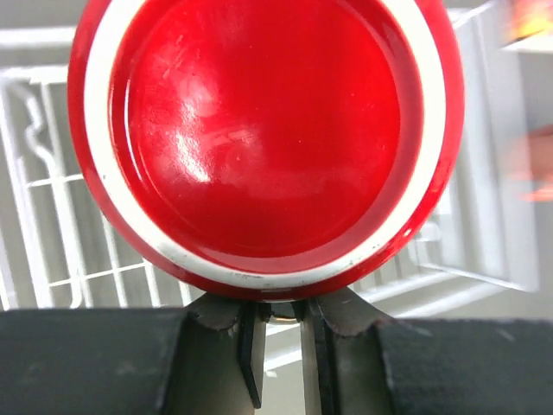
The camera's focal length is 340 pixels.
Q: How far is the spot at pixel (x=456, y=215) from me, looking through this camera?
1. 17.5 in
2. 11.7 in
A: 1
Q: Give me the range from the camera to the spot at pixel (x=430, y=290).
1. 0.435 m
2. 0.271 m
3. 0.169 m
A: 1
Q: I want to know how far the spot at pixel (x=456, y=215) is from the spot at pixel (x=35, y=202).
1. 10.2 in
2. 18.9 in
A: 2
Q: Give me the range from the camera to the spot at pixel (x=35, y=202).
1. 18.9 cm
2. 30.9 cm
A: 2
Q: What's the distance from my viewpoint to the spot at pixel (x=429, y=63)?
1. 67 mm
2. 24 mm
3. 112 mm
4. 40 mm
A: 1
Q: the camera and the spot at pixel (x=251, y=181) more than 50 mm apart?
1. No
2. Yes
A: 2
